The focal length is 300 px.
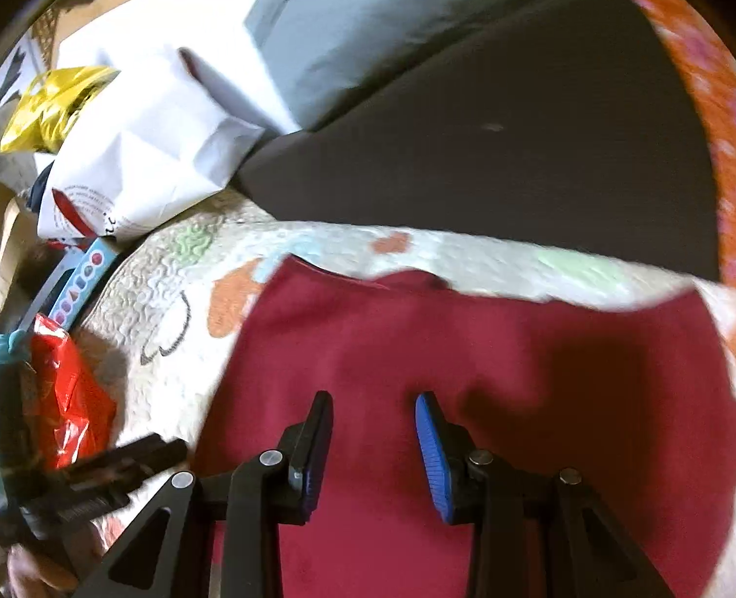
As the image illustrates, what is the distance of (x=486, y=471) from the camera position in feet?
0.218

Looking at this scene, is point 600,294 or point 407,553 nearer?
point 407,553

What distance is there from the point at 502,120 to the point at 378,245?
175 millimetres

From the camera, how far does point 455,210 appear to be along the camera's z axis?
0.928 feet

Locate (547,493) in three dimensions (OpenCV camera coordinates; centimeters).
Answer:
(5.0, 5.2, 5.9)

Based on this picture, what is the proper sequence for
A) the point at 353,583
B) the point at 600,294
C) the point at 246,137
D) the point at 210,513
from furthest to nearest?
the point at 246,137, the point at 600,294, the point at 353,583, the point at 210,513

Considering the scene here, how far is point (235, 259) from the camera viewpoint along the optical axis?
388mm

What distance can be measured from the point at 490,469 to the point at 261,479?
6.1 centimetres

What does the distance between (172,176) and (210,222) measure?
0.116m

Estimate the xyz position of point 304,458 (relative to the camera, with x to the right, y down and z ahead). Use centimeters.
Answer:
(-1.8, 4.5, 7.5)

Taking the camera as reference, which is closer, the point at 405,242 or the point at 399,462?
the point at 399,462

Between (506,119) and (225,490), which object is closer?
(225,490)

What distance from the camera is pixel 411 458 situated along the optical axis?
5.62 inches

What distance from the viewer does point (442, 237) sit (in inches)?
11.50

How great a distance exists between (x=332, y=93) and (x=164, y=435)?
403 mm

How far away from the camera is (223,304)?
33.0 cm

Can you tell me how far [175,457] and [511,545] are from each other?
0.664 ft

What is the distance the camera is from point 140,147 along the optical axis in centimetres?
33.3

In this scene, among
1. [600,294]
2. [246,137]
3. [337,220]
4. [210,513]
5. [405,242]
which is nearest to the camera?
[210,513]

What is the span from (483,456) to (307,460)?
0.050 metres

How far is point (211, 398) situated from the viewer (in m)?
0.210

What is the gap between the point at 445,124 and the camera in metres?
0.229

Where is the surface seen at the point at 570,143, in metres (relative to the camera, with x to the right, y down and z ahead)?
(0.157, -0.126, 0.174)
